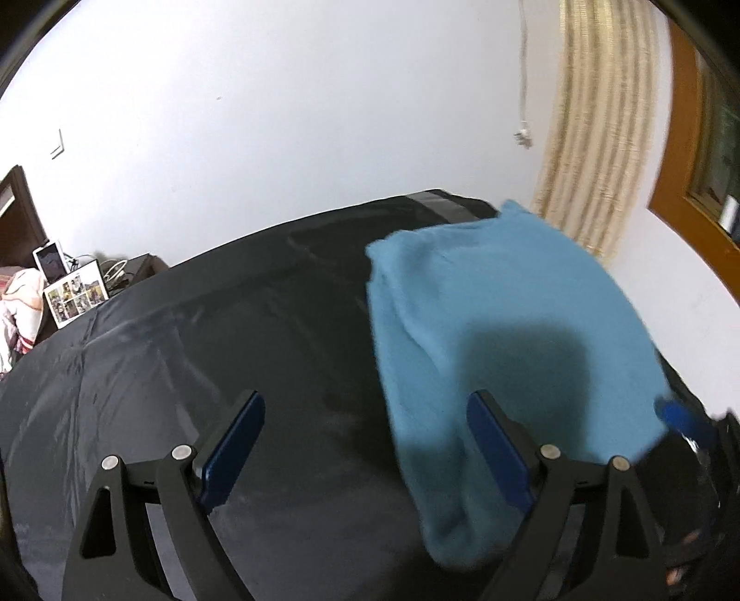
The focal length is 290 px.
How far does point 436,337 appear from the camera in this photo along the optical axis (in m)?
0.184

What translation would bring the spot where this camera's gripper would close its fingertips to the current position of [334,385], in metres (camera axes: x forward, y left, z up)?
(0.083, 0.023, -0.018)

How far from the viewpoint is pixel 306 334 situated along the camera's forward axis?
0.250 meters

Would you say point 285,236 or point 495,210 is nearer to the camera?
point 285,236

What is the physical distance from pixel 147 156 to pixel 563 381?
0.996 m

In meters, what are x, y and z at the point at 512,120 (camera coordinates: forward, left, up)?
(0.672, -0.479, 0.640)

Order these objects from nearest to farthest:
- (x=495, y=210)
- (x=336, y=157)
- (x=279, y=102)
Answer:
(x=495, y=210) → (x=279, y=102) → (x=336, y=157)

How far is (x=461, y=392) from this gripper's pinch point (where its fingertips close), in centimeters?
6.5

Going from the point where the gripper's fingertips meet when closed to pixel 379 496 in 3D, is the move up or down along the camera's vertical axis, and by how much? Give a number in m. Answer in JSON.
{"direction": "down", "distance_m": 0.079}

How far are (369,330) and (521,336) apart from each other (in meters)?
0.127

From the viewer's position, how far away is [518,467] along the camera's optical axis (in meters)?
0.065

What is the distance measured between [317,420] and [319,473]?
0.040 m

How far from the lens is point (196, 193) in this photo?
26.78 inches

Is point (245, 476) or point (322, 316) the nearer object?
point (245, 476)

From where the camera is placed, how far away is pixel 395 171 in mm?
774

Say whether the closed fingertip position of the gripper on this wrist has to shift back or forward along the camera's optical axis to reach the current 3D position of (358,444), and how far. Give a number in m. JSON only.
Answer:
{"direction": "forward", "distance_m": 0.050}

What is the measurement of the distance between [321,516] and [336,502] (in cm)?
1.4

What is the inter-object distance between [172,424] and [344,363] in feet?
0.520

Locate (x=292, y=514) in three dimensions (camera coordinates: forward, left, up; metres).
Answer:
(0.146, 0.046, -0.126)

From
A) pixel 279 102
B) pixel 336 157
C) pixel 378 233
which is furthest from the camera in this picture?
pixel 336 157

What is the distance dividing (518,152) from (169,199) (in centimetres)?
115.0

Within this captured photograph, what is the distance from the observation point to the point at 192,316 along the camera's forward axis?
0.877 feet

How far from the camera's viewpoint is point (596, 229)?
2.176 ft

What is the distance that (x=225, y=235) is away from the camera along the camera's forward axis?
2.623ft

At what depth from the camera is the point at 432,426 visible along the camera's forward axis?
0.521 feet

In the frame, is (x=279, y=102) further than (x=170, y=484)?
Yes

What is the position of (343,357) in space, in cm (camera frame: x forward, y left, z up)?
(23.1, 1.8, -3.2)
